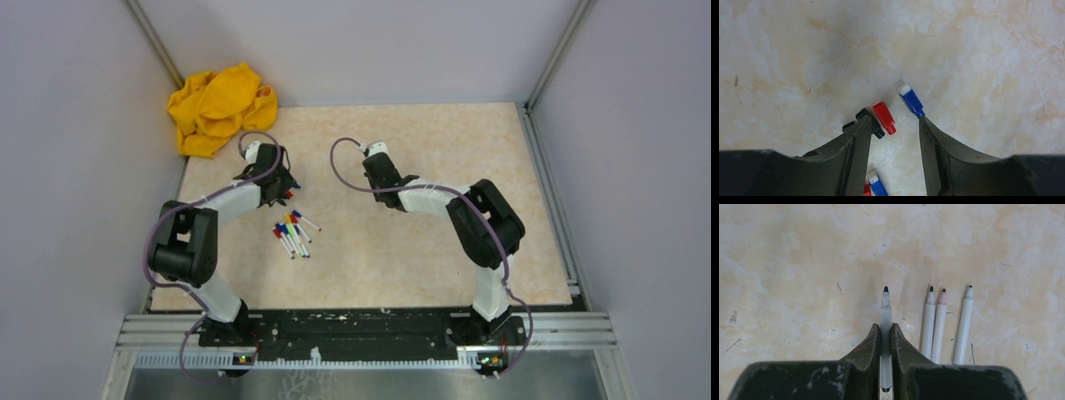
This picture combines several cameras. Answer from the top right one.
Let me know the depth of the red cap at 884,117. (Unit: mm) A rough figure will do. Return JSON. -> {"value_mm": 174}
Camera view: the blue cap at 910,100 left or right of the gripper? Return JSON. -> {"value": "right"}
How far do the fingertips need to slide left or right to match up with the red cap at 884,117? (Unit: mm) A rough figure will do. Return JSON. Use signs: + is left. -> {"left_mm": 10}
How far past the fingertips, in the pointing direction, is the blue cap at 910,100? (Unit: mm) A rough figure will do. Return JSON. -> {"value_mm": 33}
